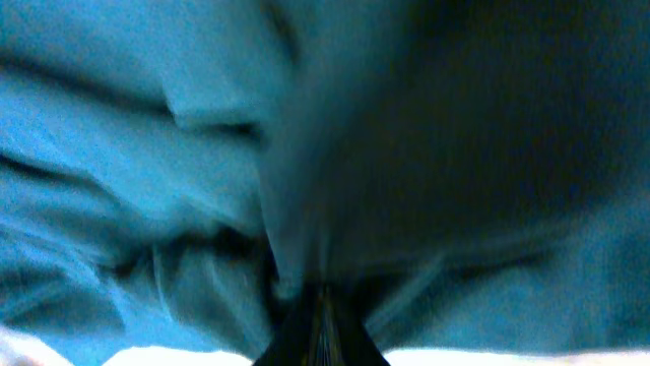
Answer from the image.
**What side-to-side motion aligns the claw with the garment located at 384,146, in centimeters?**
2.0 centimeters right

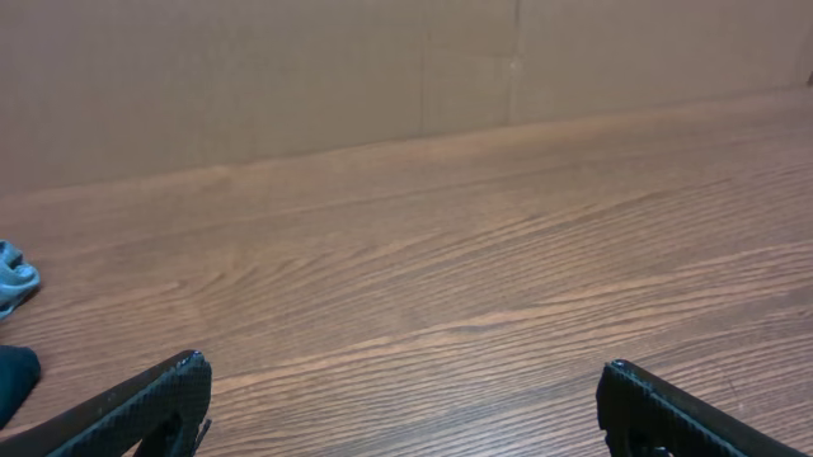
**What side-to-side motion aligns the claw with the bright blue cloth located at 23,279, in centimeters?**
33.2 centimeters left

